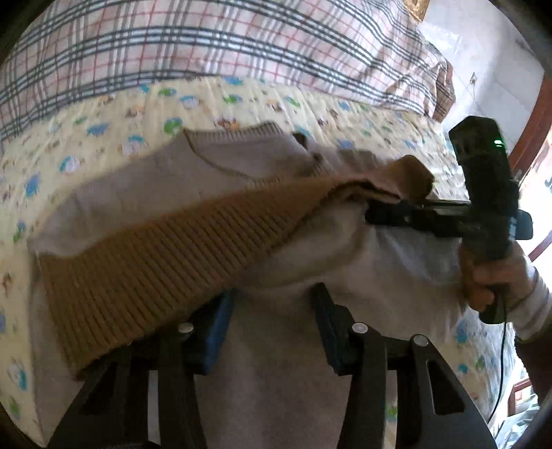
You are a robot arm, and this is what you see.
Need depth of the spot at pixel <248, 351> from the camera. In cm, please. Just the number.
11.4
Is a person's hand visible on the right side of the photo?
Yes, it is.
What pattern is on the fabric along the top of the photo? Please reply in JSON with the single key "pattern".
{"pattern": "plaid"}
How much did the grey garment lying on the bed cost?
The photo cannot show that.
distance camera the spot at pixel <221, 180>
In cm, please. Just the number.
18.1
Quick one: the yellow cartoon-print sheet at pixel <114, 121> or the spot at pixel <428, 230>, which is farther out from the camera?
yellow cartoon-print sheet at pixel <114, 121>
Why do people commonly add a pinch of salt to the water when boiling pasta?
Salt is added to season the pasta as it cooks.
